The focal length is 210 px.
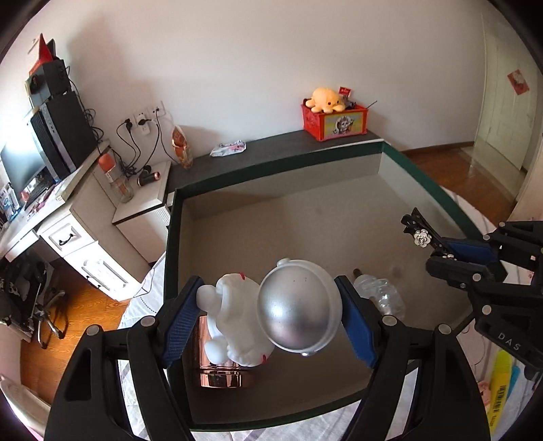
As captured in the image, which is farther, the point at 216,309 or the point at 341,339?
the point at 341,339

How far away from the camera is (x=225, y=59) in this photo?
791 mm

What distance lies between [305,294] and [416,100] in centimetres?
191.0

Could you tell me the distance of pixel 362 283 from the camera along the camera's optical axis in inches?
5.87

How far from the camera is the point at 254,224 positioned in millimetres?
243

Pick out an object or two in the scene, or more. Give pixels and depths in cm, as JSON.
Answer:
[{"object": "red crate", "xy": [334, 122], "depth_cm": 96.2}, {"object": "copper-coloured container", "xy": [221, 370], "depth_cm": 10.5}, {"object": "yellow plush octopus", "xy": [326, 98], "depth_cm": 88.0}, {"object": "large box", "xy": [278, 163], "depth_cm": 23.6}]

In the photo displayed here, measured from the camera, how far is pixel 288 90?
38.88 inches

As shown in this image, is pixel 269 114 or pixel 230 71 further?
pixel 269 114

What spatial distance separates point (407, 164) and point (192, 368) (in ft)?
0.98

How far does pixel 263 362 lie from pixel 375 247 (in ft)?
0.53

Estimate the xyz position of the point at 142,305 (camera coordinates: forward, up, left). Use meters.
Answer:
(0.189, -0.090, 0.138)

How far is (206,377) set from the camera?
10.1cm

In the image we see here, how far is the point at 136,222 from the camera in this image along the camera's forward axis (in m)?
0.84

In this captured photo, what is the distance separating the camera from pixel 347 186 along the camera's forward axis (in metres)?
0.27

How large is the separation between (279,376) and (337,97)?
3.680 feet

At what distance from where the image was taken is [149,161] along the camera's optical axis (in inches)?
40.17

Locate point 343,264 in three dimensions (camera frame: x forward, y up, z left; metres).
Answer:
(0.191, -0.040, -0.074)
